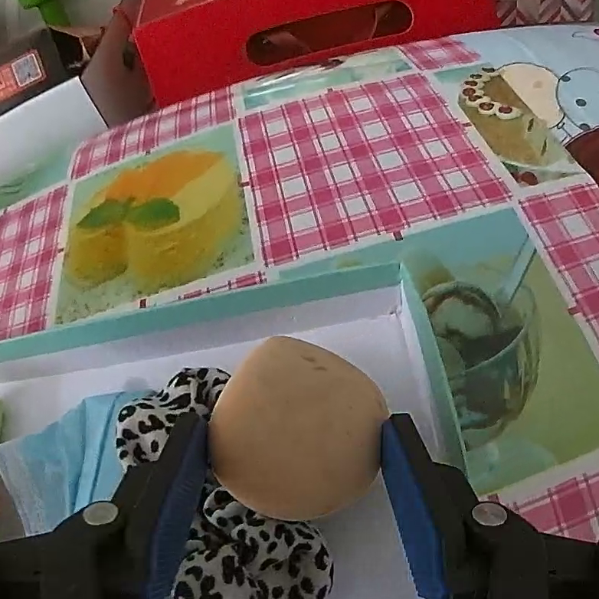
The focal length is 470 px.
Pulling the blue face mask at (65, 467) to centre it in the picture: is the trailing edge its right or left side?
left
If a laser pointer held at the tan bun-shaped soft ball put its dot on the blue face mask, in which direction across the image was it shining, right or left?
left
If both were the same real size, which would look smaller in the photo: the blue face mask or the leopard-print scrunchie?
the blue face mask
